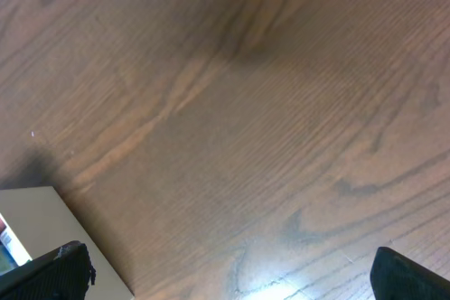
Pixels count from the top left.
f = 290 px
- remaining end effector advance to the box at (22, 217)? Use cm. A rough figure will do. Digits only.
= 19
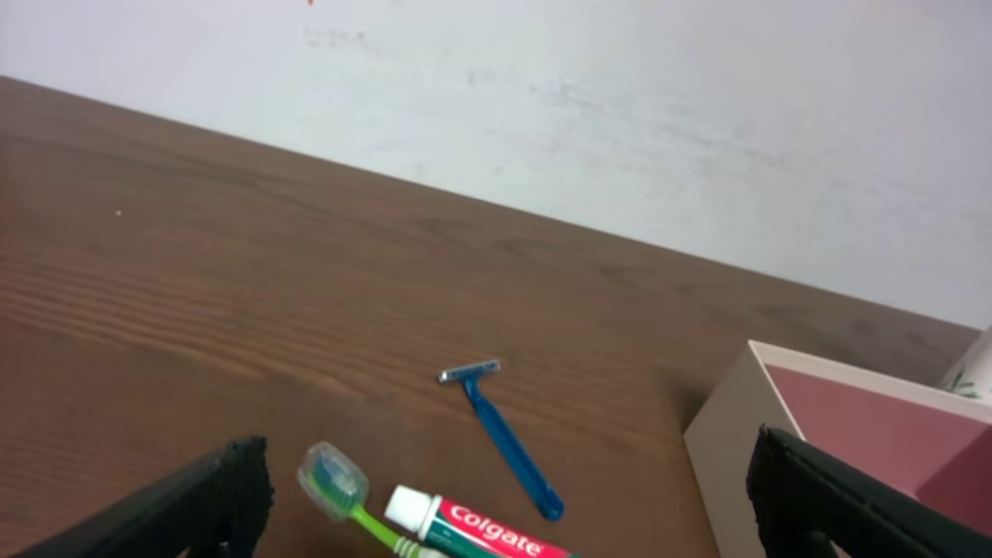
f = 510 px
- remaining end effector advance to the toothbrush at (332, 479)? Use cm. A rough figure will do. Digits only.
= 11
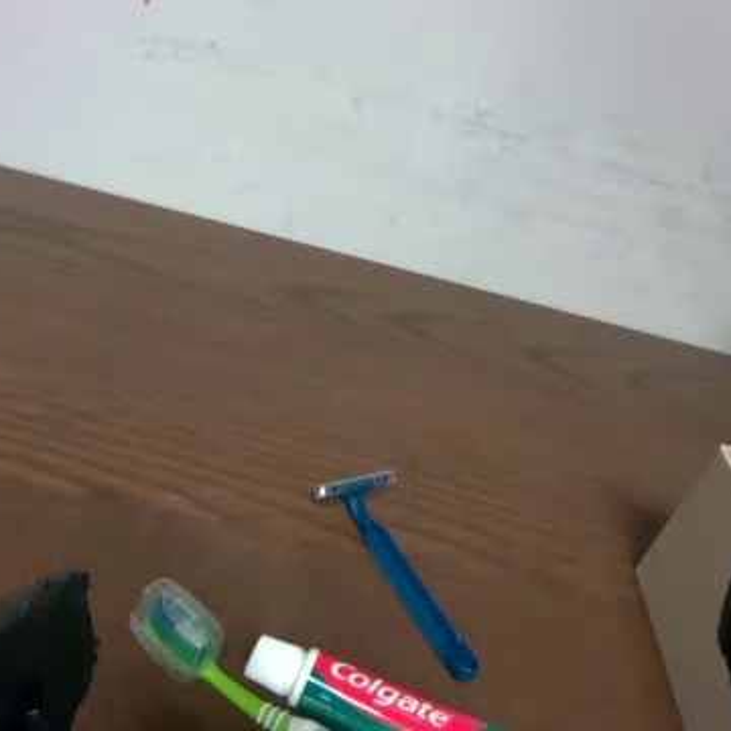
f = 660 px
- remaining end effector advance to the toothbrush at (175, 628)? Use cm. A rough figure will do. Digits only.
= 11
